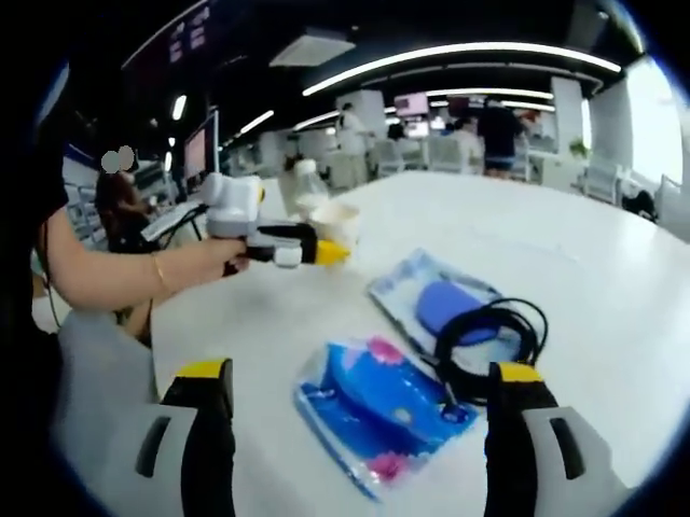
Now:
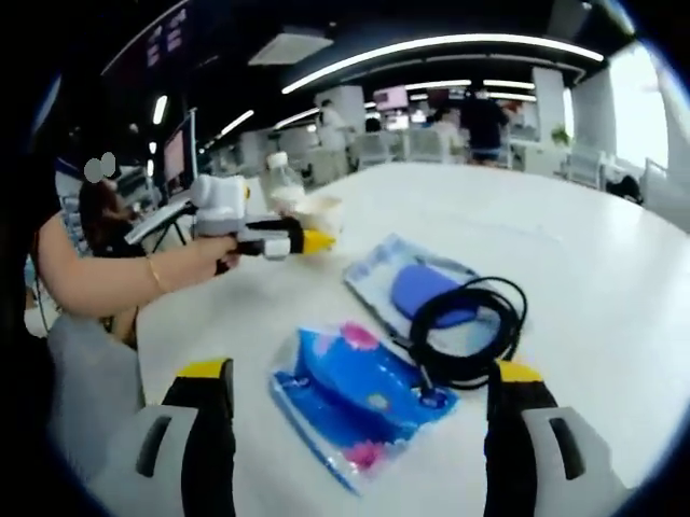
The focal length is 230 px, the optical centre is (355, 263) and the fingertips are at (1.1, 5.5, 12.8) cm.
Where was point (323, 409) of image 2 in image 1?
[350, 422]
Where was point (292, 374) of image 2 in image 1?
[319, 386]
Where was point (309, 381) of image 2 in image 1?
[335, 393]
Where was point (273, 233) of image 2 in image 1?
[284, 240]
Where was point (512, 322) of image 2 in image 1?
[532, 342]
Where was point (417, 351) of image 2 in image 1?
[443, 368]
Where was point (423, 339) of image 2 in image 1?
[447, 356]
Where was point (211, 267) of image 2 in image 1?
[219, 269]
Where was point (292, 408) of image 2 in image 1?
[317, 420]
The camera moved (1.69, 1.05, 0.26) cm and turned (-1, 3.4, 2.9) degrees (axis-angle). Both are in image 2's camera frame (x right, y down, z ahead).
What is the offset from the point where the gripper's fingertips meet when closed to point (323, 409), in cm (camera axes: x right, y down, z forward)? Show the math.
Same point in image 1: (350, 422)
Lens distortion: too large to triangulate
Depth by eye ≈ 15.3 cm
Right of the camera ≈ -2.5 cm
Down from the camera ≈ 11.5 cm
Offset = (right, down, depth) − fingertips = (-2.5, 11.5, 15.3) − (1.1, 5.5, 12.8) = (-3.6, 6.0, 2.5) cm
Would the fingertips close on that exact spot? no
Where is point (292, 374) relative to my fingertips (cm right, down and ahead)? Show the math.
Same point in image 1: (319, 386)
Lens distortion: too large to triangulate
Depth by eye ≈ 17.9 cm
Right of the camera ≈ -5.5 cm
Down from the camera ≈ 9.7 cm
Offset = (right, down, depth) − fingertips = (-5.5, 9.7, 17.9) − (1.1, 5.5, 12.8) = (-6.6, 4.2, 5.1) cm
Would the fingertips close on that exact spot? no
